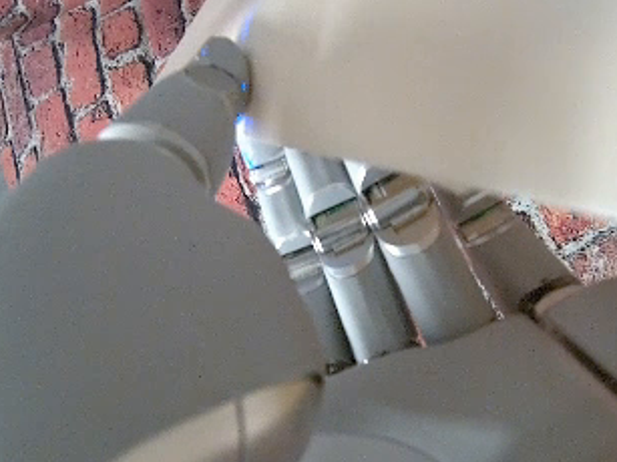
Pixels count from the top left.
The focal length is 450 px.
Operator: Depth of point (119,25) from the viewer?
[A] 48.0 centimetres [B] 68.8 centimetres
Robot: [B]
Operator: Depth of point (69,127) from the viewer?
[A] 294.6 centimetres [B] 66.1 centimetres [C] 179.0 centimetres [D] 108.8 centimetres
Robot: [B]
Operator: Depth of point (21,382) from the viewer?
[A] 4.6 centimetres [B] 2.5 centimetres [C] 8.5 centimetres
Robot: [A]
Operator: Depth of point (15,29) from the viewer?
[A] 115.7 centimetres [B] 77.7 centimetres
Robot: [B]
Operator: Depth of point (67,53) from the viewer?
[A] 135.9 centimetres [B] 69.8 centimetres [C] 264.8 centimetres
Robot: [B]
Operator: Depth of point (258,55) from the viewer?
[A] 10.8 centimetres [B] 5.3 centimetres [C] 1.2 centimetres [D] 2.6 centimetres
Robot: [A]
